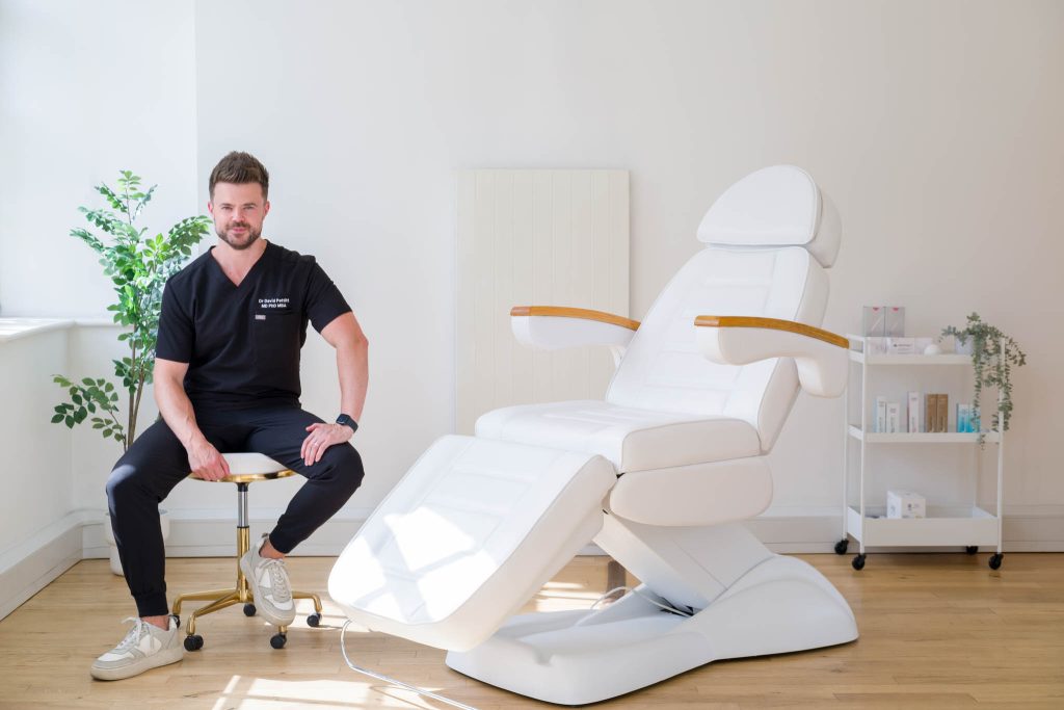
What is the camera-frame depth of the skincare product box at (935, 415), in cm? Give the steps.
Edge pixels: (936, 393), (936, 432)
Actual size across the view ≈ 12.9 cm
Apparent size = 432 - 393 = 39 px
Focal length ≈ 1080 px
Depth = focal length × actual size / apparent size = 1080 × 12.9 / 39 = 357.2 cm
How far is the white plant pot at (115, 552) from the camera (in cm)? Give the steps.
Edge pixels: (167, 511), (112, 573)
Actual size across the view ≈ 26.2 cm
Apparent size = √((167 - 112)² + (573 - 511)²) = 83 px
Depth = focal length × actual size / apparent size = 1080 × 26.2 / 83 = 340.9 cm
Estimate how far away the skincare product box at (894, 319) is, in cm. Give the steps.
Edge pixels: (895, 306), (894, 337)
Actual size across the view ≈ 10.4 cm
Apparent size = √((895 - 894)² + (337 - 306)²) = 31 px
Depth = focal length × actual size / apparent size = 1080 × 10.4 / 31 = 362.3 cm
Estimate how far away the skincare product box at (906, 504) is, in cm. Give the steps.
Edge pixels: (886, 504), (926, 504)
Actual size across the view ≈ 13.1 cm
Apparent size = 926 - 886 = 40 px
Depth = focal length × actual size / apparent size = 1080 × 13.1 / 40 = 353.7 cm
